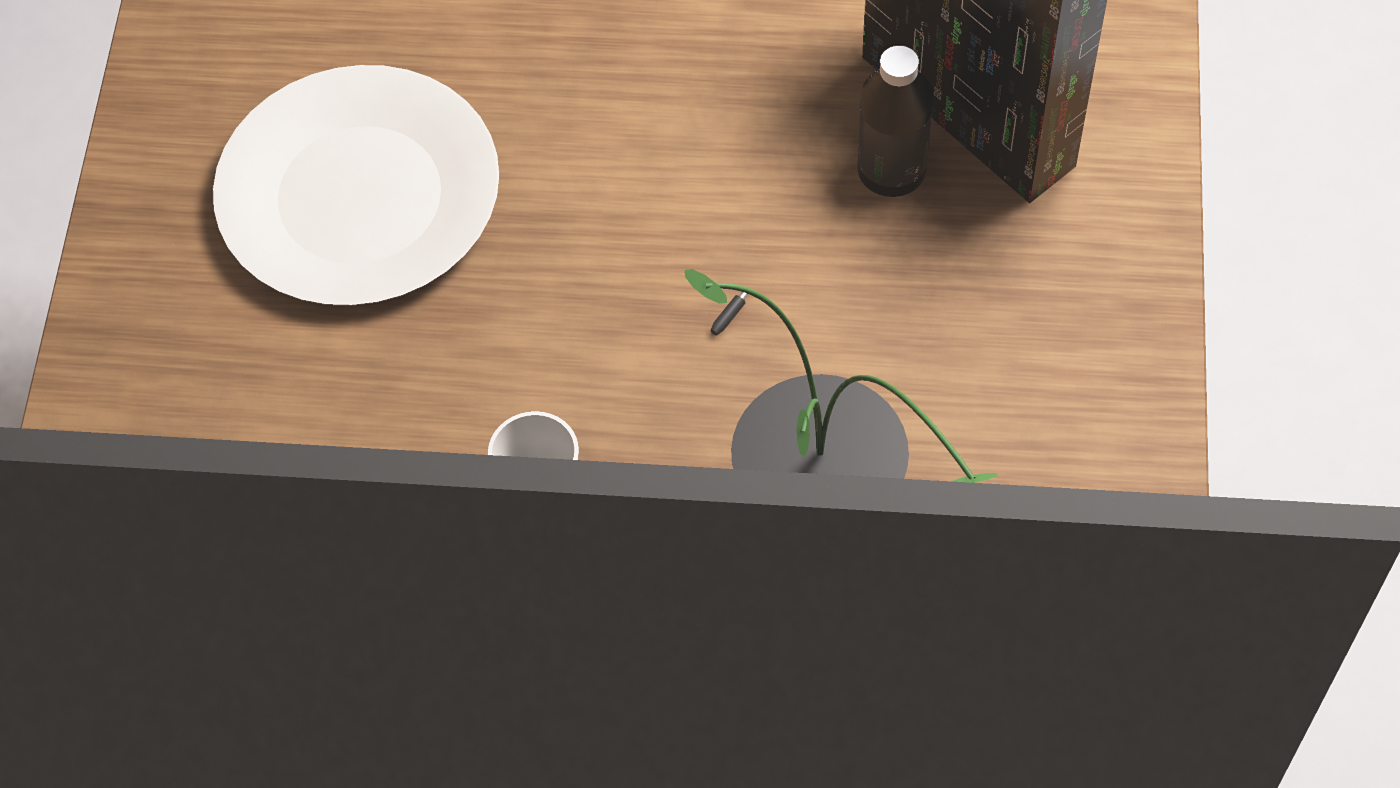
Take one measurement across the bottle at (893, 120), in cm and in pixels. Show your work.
Physical size ~ 5.6 cm
Edge pixels: (860, 118), (930, 123)
Size in pixels = sqrt((930 - 860)**2 + (123 - 118)**2) = 70 px
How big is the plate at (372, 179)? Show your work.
Physical size ~ 23.9 cm
Edge pixels: (217, 221), (494, 148)
Size in pixels = sqrt((494 - 217)**2 + (221 - 148)**2) = 286 px
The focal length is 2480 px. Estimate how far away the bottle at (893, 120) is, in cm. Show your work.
Distance from the camera = focal length * physical size / size in pixels = 2480 * 5.6 / 70 = 198.4 cm
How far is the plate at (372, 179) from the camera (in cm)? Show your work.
Distance from the camera = focal length * physical size / size in pixels = 2480 * 23.9 / 286 = 207.2 cm
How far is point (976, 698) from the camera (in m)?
1.537
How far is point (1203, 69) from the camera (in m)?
2.913
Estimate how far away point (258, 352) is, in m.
2.032
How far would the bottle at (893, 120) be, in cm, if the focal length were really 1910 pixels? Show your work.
Distance from the camera = focal length * physical size / size in pixels = 1910 * 5.6 / 70 = 152.8 cm
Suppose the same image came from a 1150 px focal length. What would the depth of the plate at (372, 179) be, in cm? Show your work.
Distance from the camera = focal length * physical size / size in pixels = 1150 * 23.9 / 286 = 96.1 cm
